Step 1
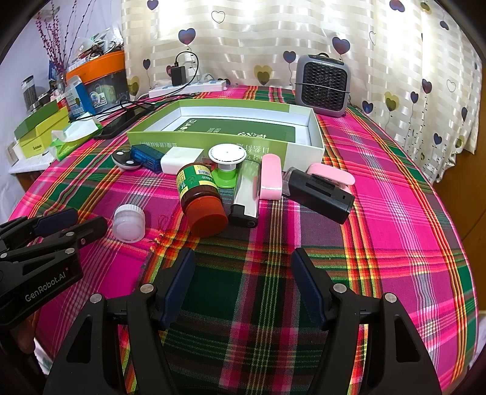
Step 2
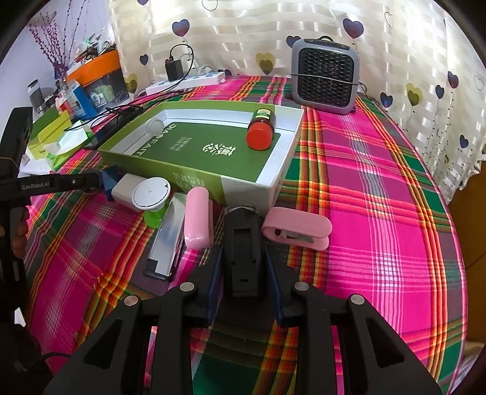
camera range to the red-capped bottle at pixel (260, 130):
7 inches
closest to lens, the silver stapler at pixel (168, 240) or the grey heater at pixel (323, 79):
the silver stapler
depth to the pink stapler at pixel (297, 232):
5 inches
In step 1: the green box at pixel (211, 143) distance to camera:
7 inches
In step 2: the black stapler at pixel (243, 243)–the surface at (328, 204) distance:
3 inches
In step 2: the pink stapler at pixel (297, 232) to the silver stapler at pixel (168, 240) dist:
4 inches
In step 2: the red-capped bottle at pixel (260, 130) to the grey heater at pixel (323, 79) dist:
7 inches
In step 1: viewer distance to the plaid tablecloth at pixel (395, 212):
6 inches
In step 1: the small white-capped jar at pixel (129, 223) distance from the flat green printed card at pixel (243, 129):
8 inches
